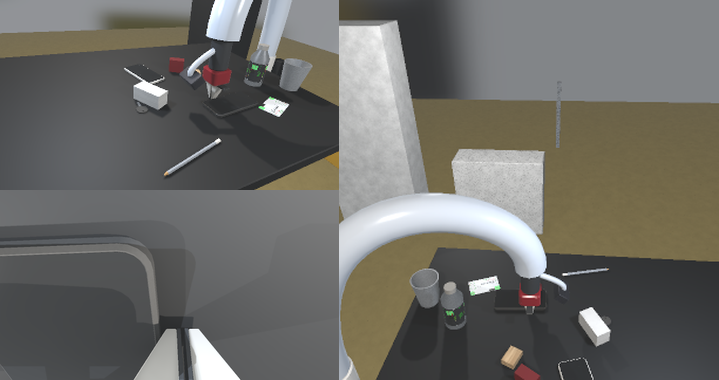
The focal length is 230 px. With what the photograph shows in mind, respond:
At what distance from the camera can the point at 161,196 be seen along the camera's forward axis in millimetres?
67

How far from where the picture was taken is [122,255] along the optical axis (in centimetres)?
6.8

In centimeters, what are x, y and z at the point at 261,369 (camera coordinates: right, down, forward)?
(4.5, 4.2, 11.4)

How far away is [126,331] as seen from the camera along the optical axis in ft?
0.286

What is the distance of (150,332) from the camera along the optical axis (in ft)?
0.287

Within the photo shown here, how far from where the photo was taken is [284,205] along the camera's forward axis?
6.8cm

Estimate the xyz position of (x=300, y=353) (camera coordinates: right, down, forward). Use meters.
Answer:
(0.061, 0.032, 0.107)

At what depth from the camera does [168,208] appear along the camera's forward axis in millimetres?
69

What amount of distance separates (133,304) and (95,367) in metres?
0.041

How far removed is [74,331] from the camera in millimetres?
87

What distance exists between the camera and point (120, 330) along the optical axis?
0.285 ft

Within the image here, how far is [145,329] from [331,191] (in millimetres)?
73

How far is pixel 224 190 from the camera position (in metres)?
0.066

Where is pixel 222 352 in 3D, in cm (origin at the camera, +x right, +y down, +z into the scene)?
(2.5, 3.1, 10.7)
